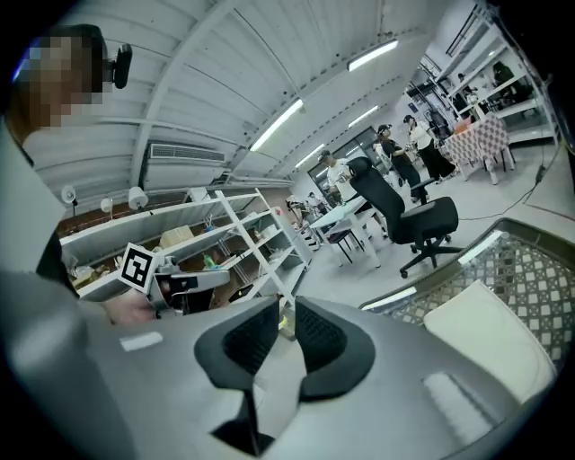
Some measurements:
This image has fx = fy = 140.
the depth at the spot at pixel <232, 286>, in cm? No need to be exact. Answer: 190
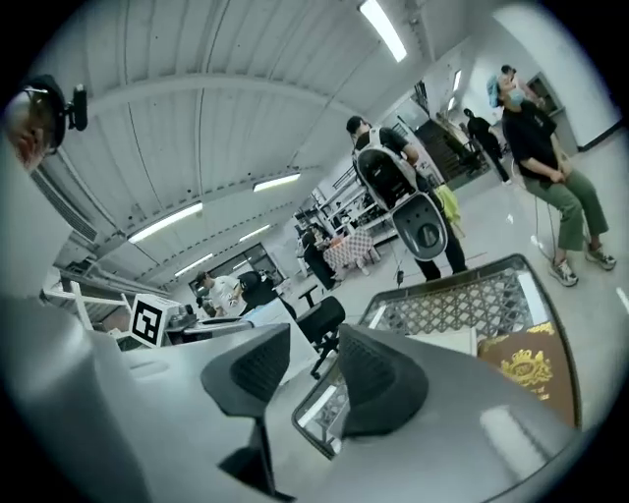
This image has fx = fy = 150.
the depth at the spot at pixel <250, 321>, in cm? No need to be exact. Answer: 21
